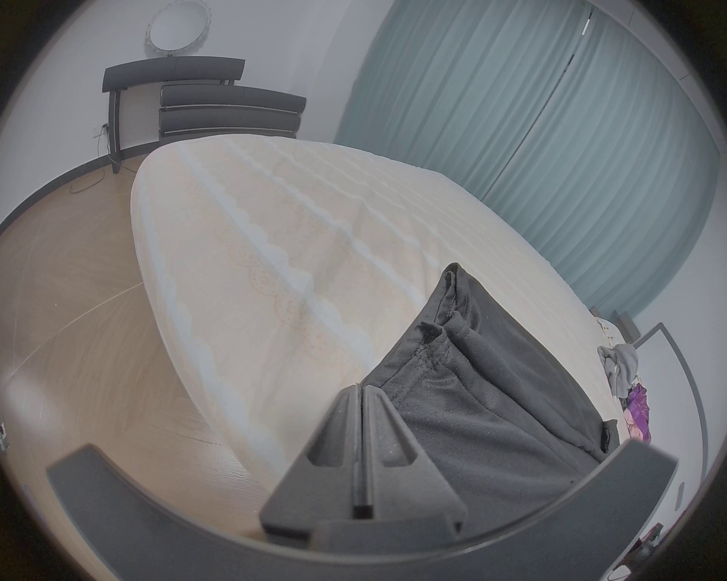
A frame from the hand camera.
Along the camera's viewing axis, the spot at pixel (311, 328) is 11.3 centimeters out.
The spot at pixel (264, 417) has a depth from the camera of 7.8 centimeters.
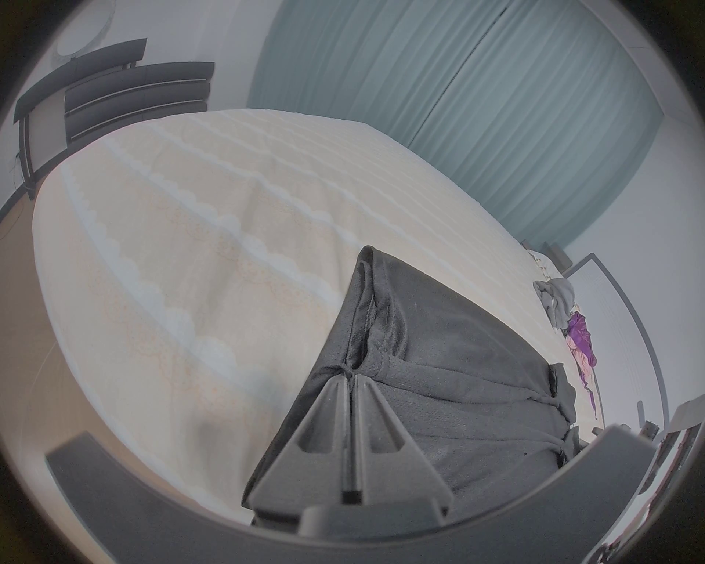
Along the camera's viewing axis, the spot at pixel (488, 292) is 28.3 centimeters out.
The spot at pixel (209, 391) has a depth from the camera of 7.4 centimeters.
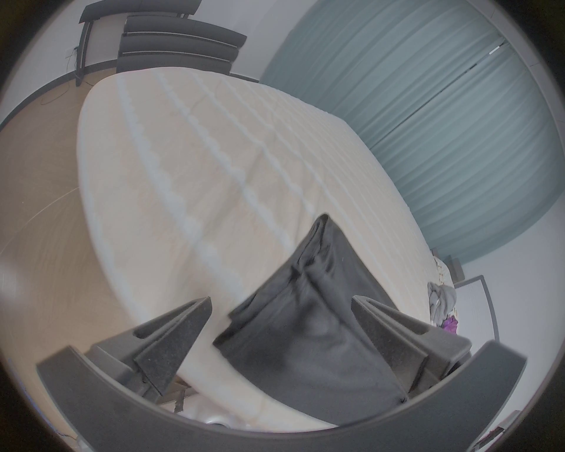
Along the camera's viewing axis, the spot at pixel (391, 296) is 26.4 centimeters out.
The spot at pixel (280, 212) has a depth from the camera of 18.8 centimeters.
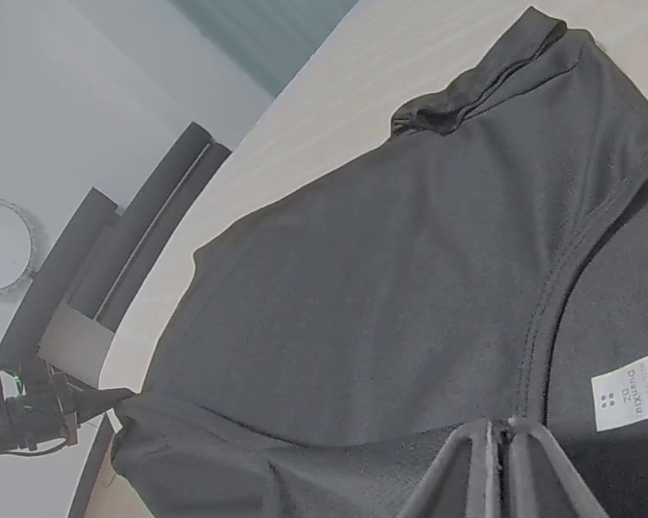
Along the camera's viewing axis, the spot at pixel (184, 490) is 29.0 centimeters out.
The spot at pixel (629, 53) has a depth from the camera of 18.0 centimeters.
